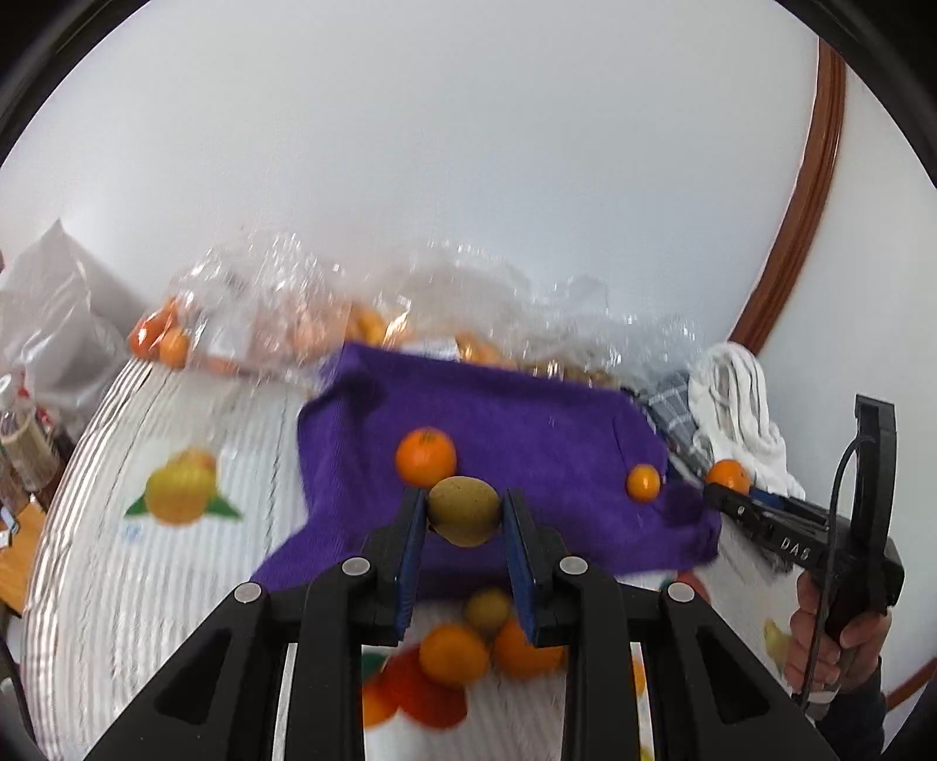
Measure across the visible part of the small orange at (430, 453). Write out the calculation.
Actual size ≈ 4.3 cm
Edge pixels: (398, 473), (452, 441)
Size in the image = √((452 - 398)² + (473 - 441)²) = 63 px
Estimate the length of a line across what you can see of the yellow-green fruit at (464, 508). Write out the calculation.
Actual size ≈ 2.3 cm
Edge pixels: (464, 476), (464, 547)
Size in the image = 547 - 476 = 71 px
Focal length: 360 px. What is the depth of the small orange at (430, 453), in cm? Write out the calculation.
Depth = focal length × actual size / size in the image = 360 × 4.3 / 63 = 24.6 cm
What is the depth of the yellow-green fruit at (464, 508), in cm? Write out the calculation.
Depth = focal length × actual size / size in the image = 360 × 2.3 / 71 = 11.7 cm
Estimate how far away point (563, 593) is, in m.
0.072
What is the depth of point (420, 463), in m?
0.234
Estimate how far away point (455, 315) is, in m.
0.360
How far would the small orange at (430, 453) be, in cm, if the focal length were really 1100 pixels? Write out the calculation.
Depth = focal length × actual size / size in the image = 1100 × 4.3 / 63 = 75.1 cm
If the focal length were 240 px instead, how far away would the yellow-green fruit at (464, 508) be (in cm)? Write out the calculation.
Depth = focal length × actual size / size in the image = 240 × 2.3 / 71 = 7.8 cm
